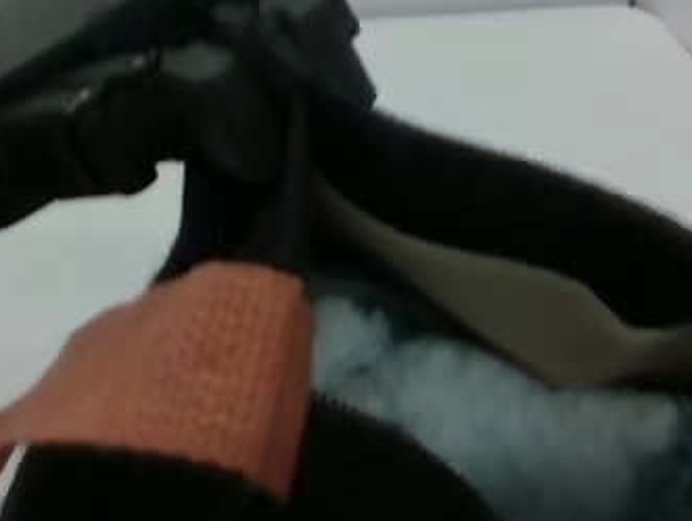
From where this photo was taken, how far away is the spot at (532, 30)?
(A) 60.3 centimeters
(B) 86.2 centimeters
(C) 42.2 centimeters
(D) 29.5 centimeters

(B) 86.2 centimeters

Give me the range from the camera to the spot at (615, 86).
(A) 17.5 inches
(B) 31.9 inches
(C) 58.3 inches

(B) 31.9 inches

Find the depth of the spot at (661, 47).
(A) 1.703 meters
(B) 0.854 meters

(B) 0.854 meters

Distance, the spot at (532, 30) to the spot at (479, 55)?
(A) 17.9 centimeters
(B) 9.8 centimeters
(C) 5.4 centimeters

(C) 5.4 centimeters

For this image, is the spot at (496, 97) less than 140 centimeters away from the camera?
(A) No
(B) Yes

(B) Yes

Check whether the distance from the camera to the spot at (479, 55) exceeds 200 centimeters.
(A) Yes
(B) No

(B) No

